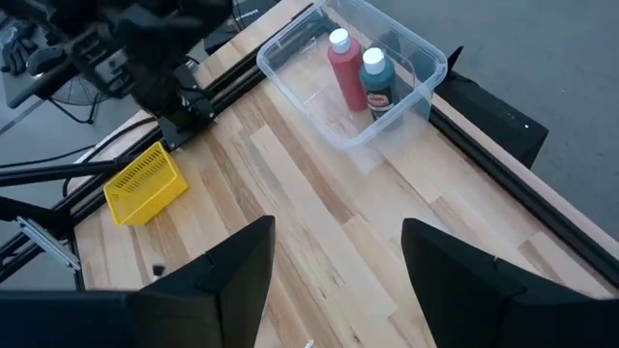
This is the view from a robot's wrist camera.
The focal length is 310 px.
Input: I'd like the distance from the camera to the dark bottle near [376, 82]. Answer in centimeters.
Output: 43.6cm
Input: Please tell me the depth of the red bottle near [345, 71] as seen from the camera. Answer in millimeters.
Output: 480mm
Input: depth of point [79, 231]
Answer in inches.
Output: 27.5in
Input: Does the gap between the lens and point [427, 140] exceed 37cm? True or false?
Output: true
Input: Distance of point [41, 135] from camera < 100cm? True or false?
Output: false
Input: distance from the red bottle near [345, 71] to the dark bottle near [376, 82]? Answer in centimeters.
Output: 6.5cm
